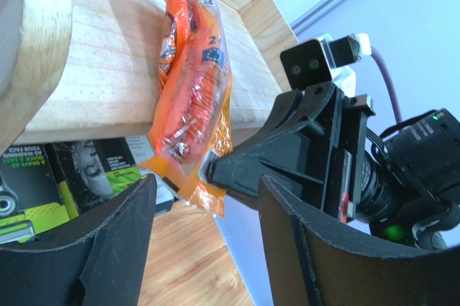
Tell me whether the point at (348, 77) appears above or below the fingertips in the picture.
above
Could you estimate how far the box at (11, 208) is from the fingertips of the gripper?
18.7 cm
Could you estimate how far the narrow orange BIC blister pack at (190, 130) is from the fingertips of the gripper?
2.8 cm
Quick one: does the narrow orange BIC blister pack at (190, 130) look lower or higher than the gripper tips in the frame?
higher
